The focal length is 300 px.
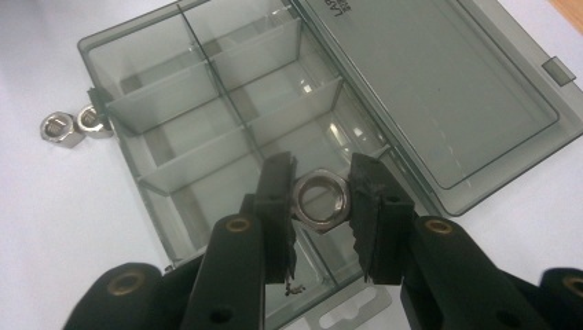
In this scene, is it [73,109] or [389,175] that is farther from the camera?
[73,109]

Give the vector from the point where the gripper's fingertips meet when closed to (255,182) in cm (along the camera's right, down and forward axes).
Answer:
(-3.2, 0.5, 8.3)

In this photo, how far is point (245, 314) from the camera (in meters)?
0.048

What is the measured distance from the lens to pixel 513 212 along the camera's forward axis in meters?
0.193

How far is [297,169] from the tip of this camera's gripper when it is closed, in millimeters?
86

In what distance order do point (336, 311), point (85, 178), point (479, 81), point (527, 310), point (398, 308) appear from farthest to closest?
1. point (479, 81)
2. point (85, 178)
3. point (398, 308)
4. point (336, 311)
5. point (527, 310)

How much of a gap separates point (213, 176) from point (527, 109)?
0.744 feet

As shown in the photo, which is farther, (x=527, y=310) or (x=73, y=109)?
(x=73, y=109)

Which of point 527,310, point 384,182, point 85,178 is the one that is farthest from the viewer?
point 85,178

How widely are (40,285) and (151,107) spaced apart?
0.126 meters

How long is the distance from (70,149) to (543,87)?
1.116 ft

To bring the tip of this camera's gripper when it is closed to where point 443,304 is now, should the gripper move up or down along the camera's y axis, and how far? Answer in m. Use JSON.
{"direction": "down", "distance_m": 0.019}

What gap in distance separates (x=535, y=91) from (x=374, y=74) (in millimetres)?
119

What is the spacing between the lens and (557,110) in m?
0.214

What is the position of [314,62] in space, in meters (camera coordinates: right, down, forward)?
(0.017, -0.075, 0.220)

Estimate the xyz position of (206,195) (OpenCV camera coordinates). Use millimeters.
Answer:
(-54, 20, 193)

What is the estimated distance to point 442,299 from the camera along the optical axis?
5.4 centimetres

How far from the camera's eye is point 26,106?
211mm

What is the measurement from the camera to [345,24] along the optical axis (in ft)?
0.763

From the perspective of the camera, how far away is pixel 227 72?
7.59 inches

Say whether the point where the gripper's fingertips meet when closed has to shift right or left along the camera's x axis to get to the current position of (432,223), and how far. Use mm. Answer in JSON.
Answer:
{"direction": "right", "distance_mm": 25}

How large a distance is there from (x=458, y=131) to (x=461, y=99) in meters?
0.025

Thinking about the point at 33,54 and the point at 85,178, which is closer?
the point at 85,178

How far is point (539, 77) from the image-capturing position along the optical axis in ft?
0.725

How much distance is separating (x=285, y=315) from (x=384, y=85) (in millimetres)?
166

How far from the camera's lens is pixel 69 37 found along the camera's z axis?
227 mm

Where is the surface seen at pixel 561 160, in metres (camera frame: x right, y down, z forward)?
(0.185, -0.003, 0.203)
